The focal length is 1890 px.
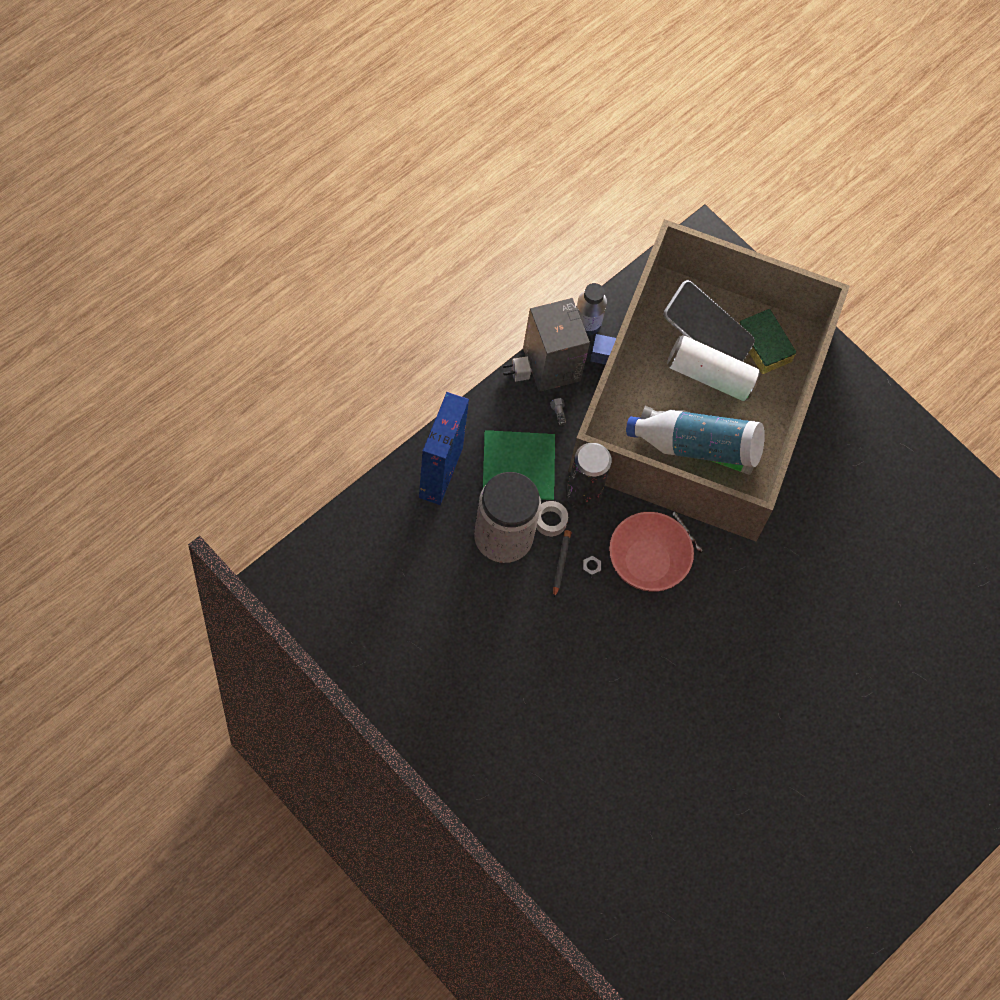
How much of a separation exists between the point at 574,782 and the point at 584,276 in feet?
4.89

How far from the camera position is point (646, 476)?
2.76 meters

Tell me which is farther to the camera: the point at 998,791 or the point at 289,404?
the point at 289,404

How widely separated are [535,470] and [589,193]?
4.183ft

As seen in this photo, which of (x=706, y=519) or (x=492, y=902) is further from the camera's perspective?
(x=706, y=519)

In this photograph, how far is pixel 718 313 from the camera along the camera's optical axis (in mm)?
2884

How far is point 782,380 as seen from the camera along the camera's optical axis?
292.8 centimetres

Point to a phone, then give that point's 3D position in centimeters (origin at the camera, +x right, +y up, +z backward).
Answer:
(707,322), at (31.5, 27.0, -287.5)

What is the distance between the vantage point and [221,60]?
4.02m

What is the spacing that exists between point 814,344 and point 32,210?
1.73 meters

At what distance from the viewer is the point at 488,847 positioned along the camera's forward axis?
2610mm

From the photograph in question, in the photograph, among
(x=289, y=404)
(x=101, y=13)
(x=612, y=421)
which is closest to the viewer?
(x=612, y=421)

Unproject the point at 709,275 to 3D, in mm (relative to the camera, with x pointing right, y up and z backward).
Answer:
(329, 352, -2965)

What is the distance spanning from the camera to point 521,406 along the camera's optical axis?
2.88 meters

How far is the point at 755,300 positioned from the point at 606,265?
0.94 meters

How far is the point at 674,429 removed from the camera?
9.040 ft

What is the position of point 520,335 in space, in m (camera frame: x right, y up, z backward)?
(0.041, 0.331, -3.809)

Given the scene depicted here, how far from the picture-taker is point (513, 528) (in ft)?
8.73
